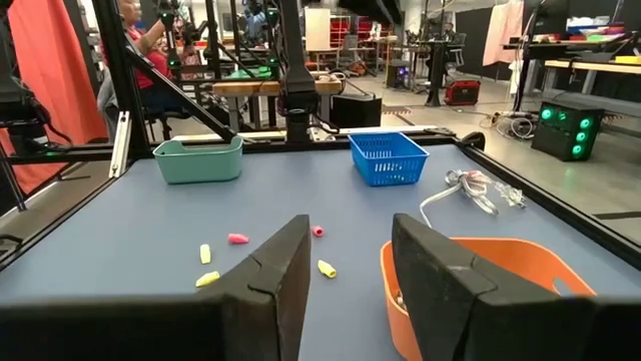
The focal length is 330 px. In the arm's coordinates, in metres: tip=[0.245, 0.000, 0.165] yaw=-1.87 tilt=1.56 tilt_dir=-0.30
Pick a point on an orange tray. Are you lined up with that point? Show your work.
Orange tray: at (526, 259)
Where the gripper would land if it went straight down: below the image
Error right in the image: about 0.178 m
Error up in the image: about 0.162 m
Image right, in the arm's axes = (cos(yaw), sin(yaw)) = (cos(-1.87), sin(-1.87)) = (-0.295, -0.956)
Image up, in the arm's axes = (-sin(yaw), cos(yaw)) = (0.956, -0.295)
Move = error right * image right + error up * image up = 0.178 * (-0.295, -0.956) + 0.162 * (0.956, -0.295) = (0.102, -0.218) m
New position = tip + move = (0.245, 0.000) + (0.102, -0.218) = (0.347, -0.218) m
Distance to move = sqrt(0.102^2 + (-0.218)^2) = 0.241 m
Lined up (within 0.02 m)? 0.241 >= 0.02, so no
